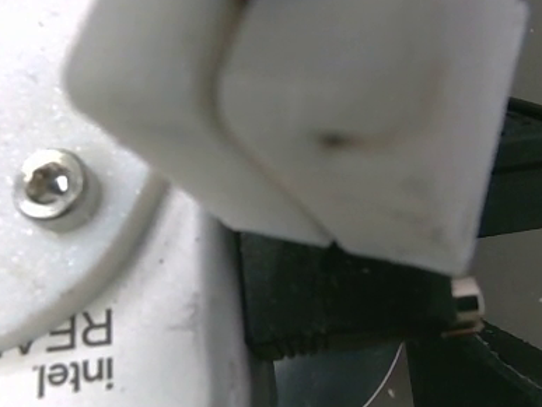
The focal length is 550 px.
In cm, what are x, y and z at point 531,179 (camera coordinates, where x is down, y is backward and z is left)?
(-0.4, -8.5, -4.0)

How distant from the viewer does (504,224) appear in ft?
0.283

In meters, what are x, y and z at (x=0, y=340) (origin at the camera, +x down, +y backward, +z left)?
(0.015, -0.059, 0.030)

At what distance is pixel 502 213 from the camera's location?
86 mm

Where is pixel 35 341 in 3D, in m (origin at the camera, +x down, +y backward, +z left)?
(0.015, -0.059, 0.026)

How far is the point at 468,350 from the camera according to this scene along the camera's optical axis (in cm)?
10.0

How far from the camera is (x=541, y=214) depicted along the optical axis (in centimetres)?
8.6

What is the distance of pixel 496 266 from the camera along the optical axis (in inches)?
7.81

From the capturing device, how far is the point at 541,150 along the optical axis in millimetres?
83

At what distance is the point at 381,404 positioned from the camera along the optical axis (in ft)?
0.651

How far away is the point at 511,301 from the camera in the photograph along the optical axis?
197 mm

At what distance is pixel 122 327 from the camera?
6.0 centimetres
